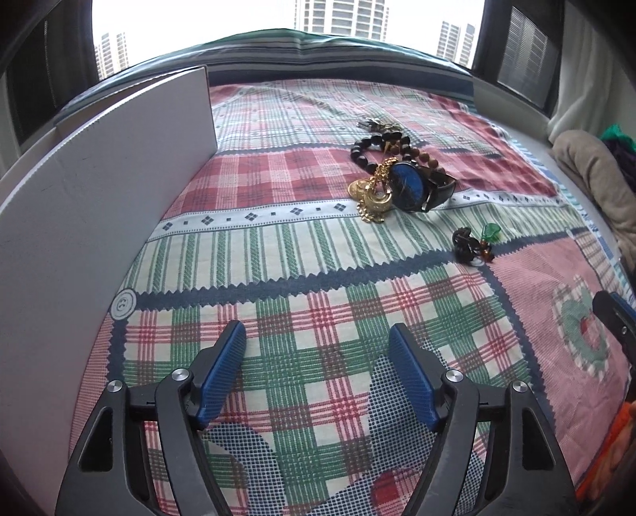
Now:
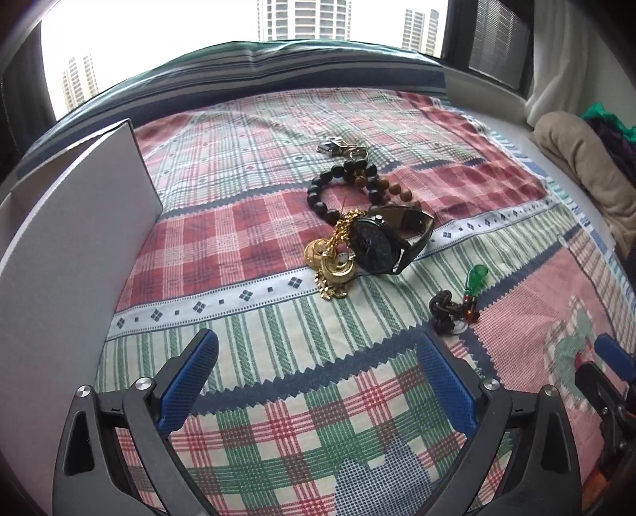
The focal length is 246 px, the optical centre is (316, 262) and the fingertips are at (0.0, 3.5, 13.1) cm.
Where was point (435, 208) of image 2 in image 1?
[457, 177]
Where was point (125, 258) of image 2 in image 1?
[177, 180]
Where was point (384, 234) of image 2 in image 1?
[417, 174]
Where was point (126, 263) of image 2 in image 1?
[178, 184]
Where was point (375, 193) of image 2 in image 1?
[408, 156]
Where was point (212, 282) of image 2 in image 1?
[265, 200]
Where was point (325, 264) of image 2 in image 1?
[367, 195]
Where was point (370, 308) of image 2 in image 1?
[403, 233]
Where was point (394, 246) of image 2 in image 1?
[425, 186]
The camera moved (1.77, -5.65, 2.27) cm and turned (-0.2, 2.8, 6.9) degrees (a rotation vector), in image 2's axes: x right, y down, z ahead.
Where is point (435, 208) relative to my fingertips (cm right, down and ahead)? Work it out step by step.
Match in image 1: (457, 177)
Lens distortion: too large to triangulate
Estimated depth ≈ 19.6 cm
Right of the camera ≈ 10.6 cm
Down from the camera ≈ -4.8 cm
Offset = (right, down, depth) - fingertips = (10.6, -4.8, 19.6) - (0.0, 3.5, 13.1) = (10.6, -8.3, 6.5) cm
Would the fingertips close on that exact spot? no
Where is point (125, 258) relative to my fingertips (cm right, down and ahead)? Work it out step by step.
Match in image 1: (177, 180)
Lens distortion: too large to triangulate
Estimated depth ≈ 15.2 cm
Right of the camera ≈ -15.2 cm
Down from the camera ≈ -0.4 cm
Offset = (right, down, depth) - fingertips = (-15.2, -0.4, 15.2) - (0.0, 3.5, 13.1) = (-15.2, -3.9, 2.1) cm
Would the fingertips close on that exact spot? no
